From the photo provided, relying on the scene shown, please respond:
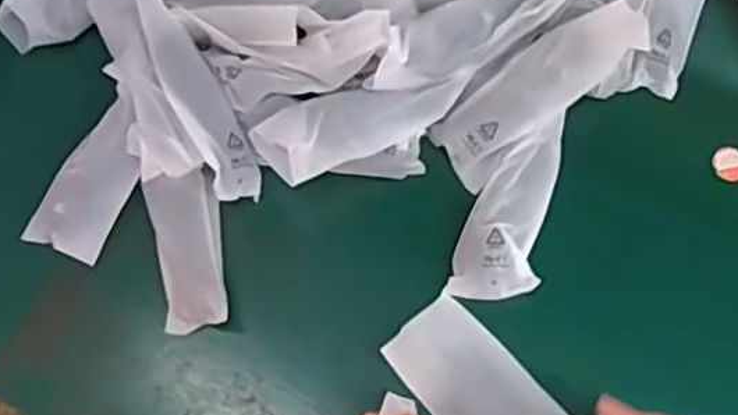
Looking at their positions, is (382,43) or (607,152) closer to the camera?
(382,43)

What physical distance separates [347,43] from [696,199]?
26.8cm

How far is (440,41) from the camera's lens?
0.55 metres

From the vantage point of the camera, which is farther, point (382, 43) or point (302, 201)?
point (302, 201)

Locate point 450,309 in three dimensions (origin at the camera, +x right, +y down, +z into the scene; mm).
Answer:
(53, 67, 526)

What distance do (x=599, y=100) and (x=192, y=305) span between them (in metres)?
0.31

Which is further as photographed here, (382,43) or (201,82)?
(201,82)

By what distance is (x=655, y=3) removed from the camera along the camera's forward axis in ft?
1.89

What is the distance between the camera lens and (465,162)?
0.56 metres

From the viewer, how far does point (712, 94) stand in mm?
592

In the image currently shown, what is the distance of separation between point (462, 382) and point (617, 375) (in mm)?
110

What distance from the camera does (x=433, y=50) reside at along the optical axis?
0.55 m

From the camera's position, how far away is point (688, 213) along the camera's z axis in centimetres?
57.1

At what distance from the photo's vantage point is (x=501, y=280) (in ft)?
1.72

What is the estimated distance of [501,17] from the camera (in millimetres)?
562

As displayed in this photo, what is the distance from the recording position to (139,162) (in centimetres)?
54.8

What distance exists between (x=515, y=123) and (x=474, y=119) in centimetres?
2.8

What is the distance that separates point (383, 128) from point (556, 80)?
116mm

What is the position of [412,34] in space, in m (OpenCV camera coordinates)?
(0.028, -0.112, 0.537)

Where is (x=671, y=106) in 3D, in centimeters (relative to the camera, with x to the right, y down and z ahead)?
(21.5, -7.1, 58.8)

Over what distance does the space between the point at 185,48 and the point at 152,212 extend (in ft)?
0.37
